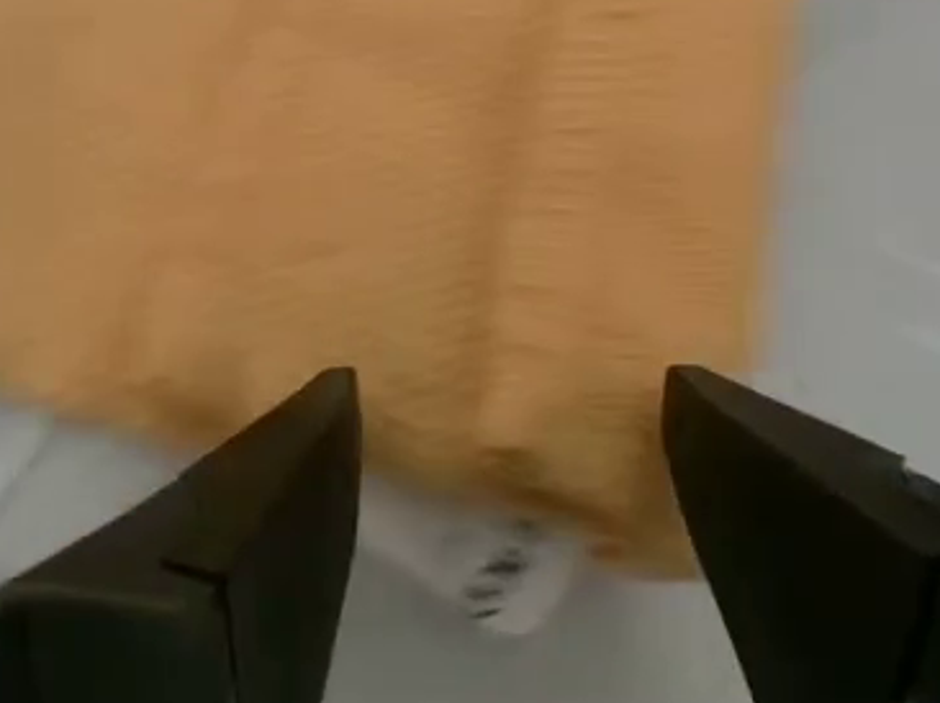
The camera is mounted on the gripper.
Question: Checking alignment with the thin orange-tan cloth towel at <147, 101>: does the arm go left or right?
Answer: Left.

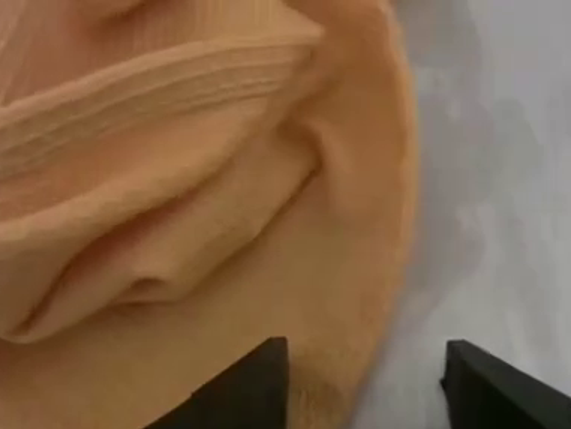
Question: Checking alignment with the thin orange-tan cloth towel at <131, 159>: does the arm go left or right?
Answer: Left.

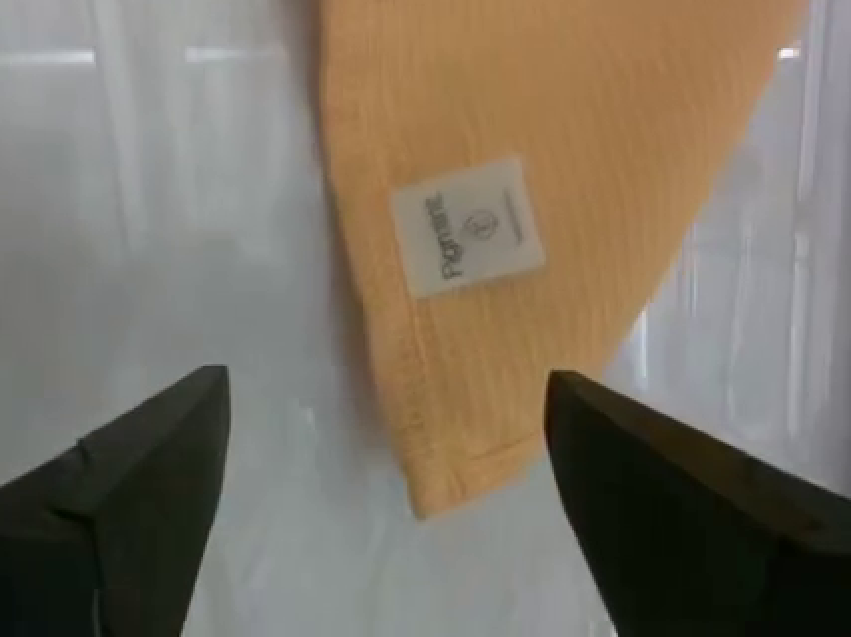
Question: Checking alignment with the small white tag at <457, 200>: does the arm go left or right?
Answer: Right.

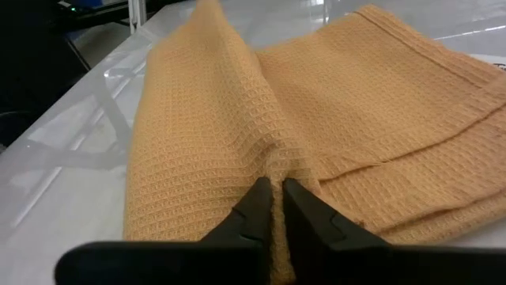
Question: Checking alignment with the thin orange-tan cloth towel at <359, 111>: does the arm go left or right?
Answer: Right.

